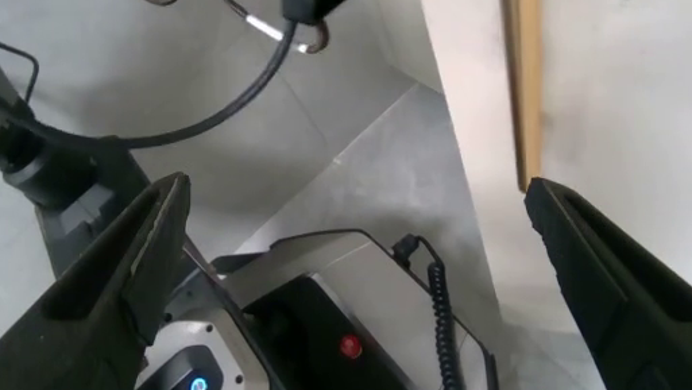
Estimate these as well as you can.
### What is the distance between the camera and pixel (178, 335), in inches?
19.5 in, roughly.

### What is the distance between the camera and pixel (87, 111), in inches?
25.9 in, roughly.

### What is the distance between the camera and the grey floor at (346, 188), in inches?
37.6 in, roughly.

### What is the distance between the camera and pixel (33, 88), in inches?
23.6 in, roughly.

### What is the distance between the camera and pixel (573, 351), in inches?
26.0 in, roughly.

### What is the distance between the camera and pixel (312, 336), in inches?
28.6 in, roughly.

